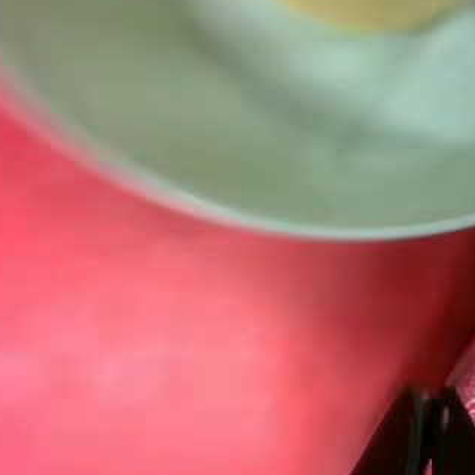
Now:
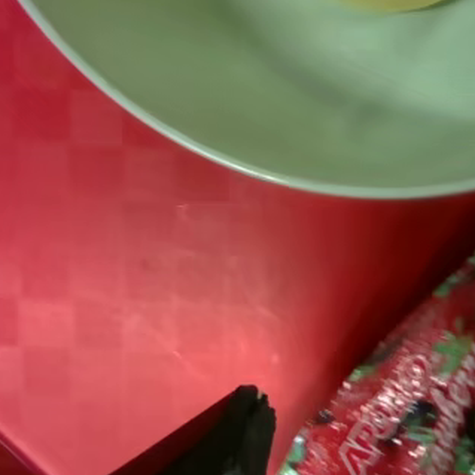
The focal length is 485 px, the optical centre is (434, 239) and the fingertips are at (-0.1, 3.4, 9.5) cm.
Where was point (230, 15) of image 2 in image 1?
[208, 43]
